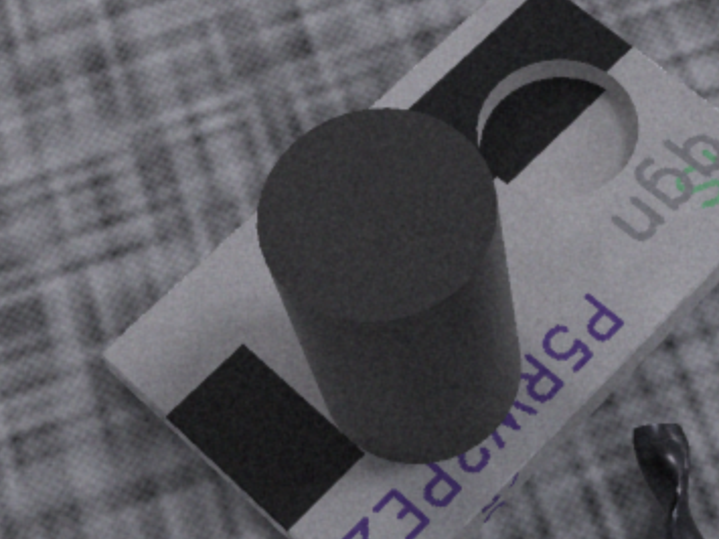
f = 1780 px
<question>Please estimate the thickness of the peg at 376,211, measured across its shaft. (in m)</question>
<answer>0.039</answer>
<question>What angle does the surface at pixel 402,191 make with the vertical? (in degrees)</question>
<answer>90</answer>
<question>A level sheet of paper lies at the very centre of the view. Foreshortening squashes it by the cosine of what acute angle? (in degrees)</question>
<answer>28</answer>
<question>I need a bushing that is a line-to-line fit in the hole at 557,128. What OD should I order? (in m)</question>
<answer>0.033</answer>
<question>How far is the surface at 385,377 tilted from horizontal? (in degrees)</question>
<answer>90</answer>
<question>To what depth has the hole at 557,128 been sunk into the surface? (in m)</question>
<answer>0.007</answer>
